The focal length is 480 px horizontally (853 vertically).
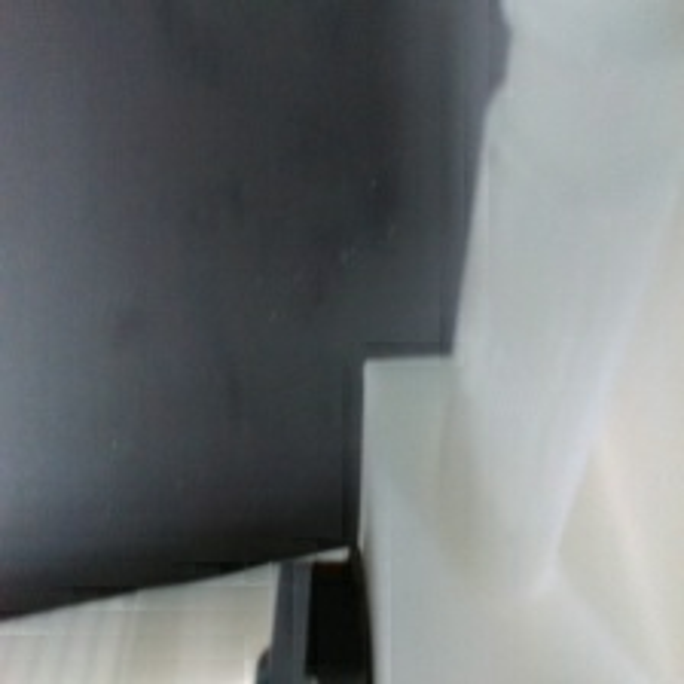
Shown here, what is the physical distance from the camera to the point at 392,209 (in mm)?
155

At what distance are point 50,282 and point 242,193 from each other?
60 millimetres

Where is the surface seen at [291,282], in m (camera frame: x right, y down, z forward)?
(-0.018, -0.010, 0.157)

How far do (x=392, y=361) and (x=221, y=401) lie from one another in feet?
0.20

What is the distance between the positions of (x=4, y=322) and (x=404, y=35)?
13.0 cm

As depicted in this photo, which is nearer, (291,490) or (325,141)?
(325,141)

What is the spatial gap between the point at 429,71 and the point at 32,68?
110 mm

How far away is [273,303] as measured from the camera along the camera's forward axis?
158 mm

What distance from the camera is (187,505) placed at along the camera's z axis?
6.88 inches

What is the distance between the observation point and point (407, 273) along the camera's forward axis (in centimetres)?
16.2

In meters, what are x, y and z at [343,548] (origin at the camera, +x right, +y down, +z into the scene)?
(-0.001, 0.047, 0.190)

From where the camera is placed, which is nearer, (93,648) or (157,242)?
(157,242)

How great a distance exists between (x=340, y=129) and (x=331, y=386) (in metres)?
0.05

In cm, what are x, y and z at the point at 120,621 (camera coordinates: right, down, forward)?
(-8.4, 6.0, 18.0)

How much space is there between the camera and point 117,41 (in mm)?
131

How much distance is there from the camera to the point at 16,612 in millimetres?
178

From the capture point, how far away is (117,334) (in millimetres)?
154

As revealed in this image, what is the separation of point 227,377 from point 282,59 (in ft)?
0.20

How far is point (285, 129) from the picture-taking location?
14.3 cm

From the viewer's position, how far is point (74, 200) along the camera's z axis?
0.462 feet

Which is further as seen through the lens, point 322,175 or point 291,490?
point 291,490
